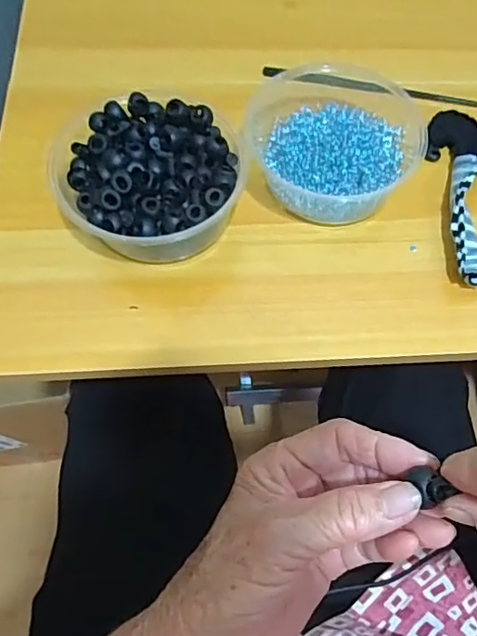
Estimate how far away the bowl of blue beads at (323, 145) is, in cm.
45.2
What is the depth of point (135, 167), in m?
0.398
